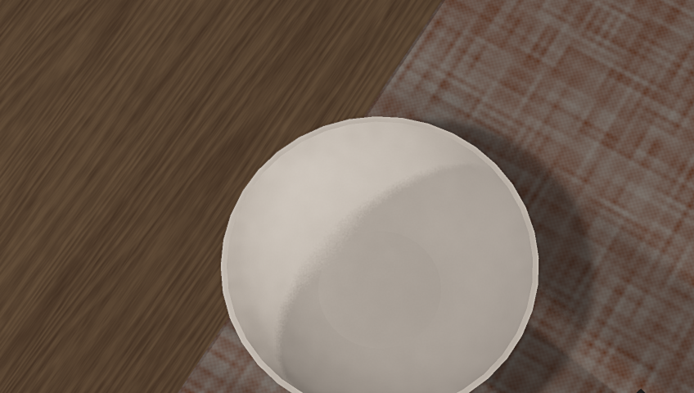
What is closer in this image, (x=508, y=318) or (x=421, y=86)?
(x=508, y=318)

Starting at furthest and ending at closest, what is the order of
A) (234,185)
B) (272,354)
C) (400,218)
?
(234,185) → (400,218) → (272,354)

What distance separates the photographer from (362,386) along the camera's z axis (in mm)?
791

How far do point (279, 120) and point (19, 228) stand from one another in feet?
0.967

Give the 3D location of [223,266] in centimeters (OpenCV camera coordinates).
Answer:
(-6.3, 3.6, 78.0)

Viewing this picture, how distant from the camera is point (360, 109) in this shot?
1.631m

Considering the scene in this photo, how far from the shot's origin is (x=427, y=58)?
874 mm

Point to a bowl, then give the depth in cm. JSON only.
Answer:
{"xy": [380, 261], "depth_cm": 82.7}

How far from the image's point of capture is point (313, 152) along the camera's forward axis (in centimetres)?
81.3

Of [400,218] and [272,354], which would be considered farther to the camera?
[400,218]

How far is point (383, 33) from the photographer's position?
1.663 metres

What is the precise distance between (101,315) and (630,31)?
0.823 m

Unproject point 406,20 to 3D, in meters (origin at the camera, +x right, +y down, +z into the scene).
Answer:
(0.065, -0.192, 1.668)

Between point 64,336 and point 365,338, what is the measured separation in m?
0.797

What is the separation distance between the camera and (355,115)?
1.629m

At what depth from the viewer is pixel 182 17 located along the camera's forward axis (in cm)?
167.5

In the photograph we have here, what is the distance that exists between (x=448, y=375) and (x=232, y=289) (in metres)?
0.119

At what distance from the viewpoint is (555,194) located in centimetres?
84.3
